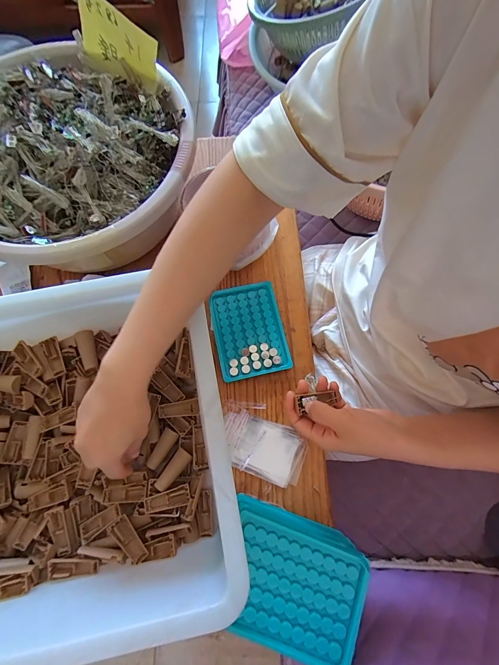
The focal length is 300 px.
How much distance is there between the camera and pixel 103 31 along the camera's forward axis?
390 millimetres

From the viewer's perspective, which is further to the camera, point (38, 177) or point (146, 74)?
point (146, 74)

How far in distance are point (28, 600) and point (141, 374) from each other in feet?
0.826

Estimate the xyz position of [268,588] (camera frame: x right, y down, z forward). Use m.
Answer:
(0.018, 0.241, 0.282)

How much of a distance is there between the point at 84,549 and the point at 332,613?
25.8 cm

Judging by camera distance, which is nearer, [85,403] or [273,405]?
[85,403]

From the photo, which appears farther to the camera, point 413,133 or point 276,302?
point 276,302

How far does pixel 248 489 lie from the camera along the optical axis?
37.2 centimetres

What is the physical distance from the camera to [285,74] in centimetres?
61.8

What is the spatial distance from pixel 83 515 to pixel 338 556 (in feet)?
0.936

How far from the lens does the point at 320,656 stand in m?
0.269

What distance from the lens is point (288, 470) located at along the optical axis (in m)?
0.378

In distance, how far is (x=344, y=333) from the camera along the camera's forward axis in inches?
17.29

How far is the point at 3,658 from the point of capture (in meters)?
0.227

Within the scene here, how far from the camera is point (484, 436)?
292 millimetres

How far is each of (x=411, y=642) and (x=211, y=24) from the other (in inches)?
84.10

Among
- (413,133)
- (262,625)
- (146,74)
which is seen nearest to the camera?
(413,133)

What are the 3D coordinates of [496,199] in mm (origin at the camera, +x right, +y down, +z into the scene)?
(175, -94, 212)

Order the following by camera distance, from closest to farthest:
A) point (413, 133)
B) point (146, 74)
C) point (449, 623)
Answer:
point (413, 133)
point (449, 623)
point (146, 74)

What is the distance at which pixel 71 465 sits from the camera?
35.1 cm

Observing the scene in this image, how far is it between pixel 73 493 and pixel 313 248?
20.27 inches

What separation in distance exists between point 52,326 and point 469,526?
626mm

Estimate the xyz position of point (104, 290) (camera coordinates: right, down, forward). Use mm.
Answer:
(-157, -45, 324)
